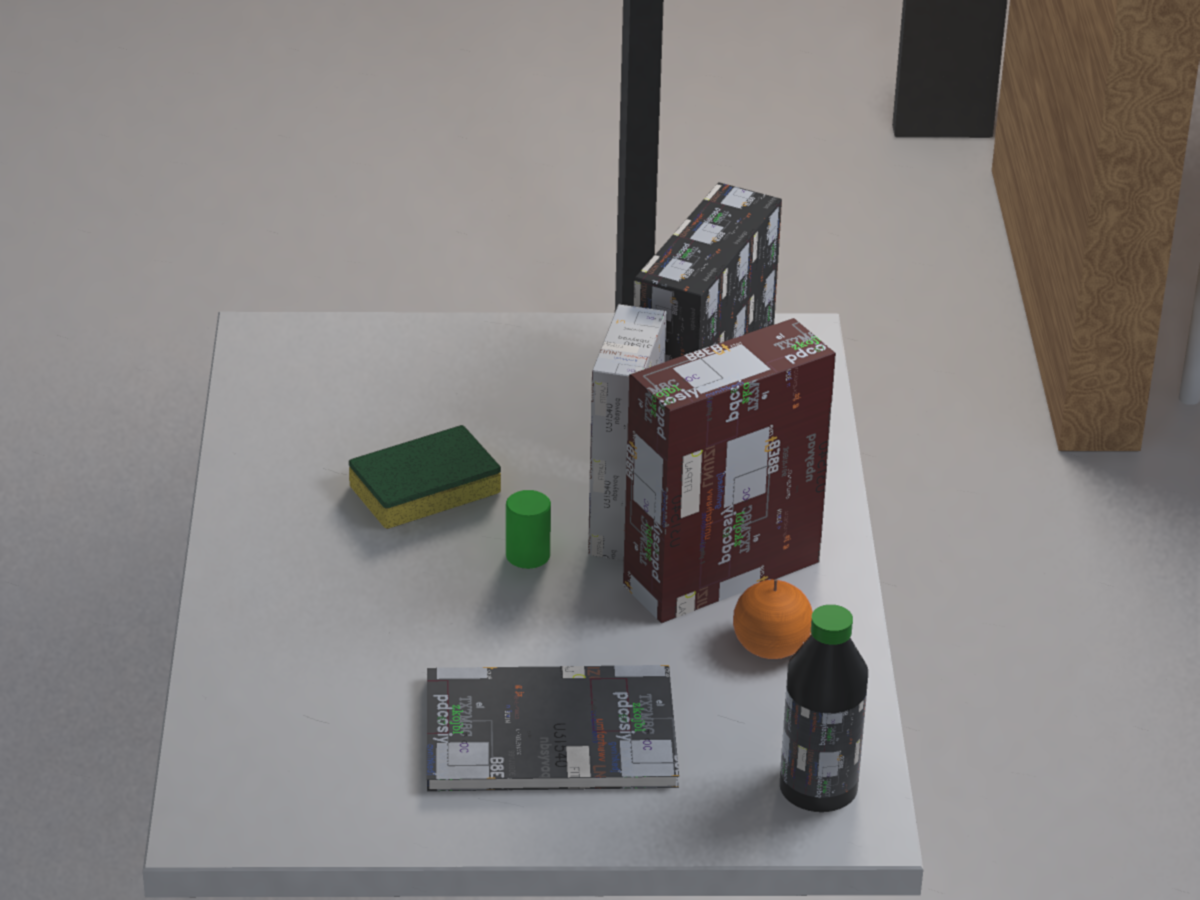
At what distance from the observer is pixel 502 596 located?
2.527m

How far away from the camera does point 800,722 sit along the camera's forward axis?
2285 millimetres

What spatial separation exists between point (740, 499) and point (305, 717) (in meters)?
0.383

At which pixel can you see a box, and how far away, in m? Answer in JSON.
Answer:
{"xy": [726, 468], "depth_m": 2.447}

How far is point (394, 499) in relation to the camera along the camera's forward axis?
2582mm

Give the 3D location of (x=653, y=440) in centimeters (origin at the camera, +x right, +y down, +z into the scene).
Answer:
(4.1, -0.7, 241.6)

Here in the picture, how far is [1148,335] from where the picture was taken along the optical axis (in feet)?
13.069

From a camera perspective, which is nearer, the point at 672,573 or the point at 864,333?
the point at 672,573

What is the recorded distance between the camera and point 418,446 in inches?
104.05

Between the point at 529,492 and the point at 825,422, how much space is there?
252 mm

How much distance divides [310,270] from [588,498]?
1.842 meters

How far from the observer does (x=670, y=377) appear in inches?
95.02

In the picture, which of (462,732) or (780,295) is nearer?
(462,732)

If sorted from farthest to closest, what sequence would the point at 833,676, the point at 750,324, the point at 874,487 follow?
the point at 874,487
the point at 750,324
the point at 833,676

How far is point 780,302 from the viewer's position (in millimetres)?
4366

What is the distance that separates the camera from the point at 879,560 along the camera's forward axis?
3.899m

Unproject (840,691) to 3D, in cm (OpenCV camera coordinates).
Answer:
(17.4, 17.5, 226.1)

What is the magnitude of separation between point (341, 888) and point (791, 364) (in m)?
0.534

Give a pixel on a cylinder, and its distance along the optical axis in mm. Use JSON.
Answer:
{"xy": [528, 529], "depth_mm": 2531}
